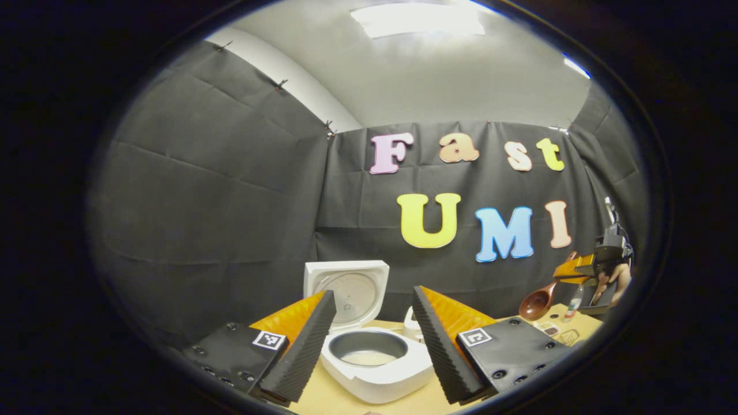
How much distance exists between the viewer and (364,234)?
1.04m

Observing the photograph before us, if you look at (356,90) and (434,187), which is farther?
(356,90)

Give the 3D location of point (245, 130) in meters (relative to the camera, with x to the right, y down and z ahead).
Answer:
(-0.611, -0.439, 0.679)

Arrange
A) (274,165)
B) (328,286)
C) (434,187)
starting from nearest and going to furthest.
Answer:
1. (328,286)
2. (274,165)
3. (434,187)

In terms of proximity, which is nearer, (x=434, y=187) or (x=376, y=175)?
(x=434, y=187)

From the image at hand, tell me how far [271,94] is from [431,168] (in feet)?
3.68

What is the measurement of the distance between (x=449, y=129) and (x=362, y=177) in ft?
2.39

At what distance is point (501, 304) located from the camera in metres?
0.66

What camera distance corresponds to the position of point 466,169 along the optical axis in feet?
3.17

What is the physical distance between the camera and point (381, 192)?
109.2 cm

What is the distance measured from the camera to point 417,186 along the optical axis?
3.397 ft

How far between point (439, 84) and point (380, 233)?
248.2 cm

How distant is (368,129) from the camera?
1.31 meters

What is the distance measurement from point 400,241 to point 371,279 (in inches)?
19.71

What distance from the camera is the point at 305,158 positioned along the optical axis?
1.15 meters

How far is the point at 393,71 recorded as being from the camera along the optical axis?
5.803 ft

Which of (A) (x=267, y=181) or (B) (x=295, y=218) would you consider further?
(B) (x=295, y=218)

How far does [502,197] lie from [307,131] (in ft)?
4.47

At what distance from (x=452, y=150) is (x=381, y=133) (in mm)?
539

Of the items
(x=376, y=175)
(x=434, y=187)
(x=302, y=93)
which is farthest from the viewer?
(x=302, y=93)

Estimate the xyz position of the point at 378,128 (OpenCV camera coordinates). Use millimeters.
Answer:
(69, -695, 1285)

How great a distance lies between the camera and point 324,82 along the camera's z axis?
2028 mm

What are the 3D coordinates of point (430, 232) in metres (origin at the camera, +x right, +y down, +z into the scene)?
(0.327, 0.144, 0.932)
